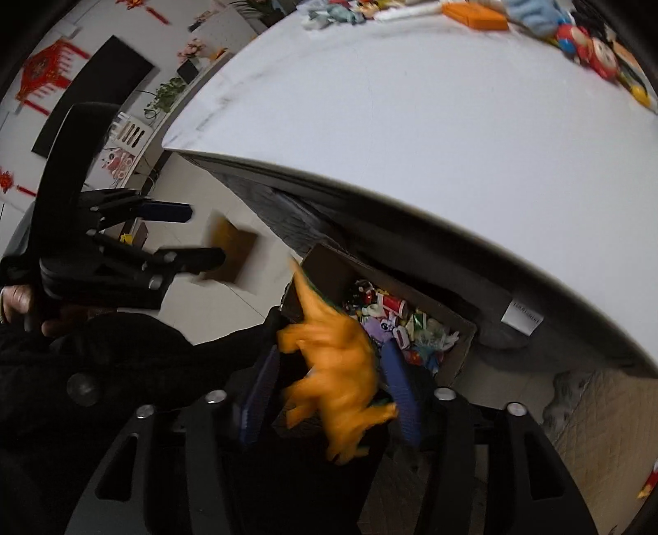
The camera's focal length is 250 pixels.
How far is the orange toy dinosaur at pixel (337,371) from the point at (222,259)?
=> 110 mm
If I drew a straight line from the point at (264,277) to the point at (422,420), how long would it be?
=> 1074 mm
Which object has the greater depth, the orange toy dinosaur at pixel (337,371) or the point at (222,259)?
=> The point at (222,259)
I want to know how far the point at (337,431) is from the camera.
=> 101 mm
From the camera, how far is the point at (360,95)?
=> 163 mm
Which one is closer to the lens, the point at (260,119) or the point at (264,277), in this image?
=> The point at (260,119)
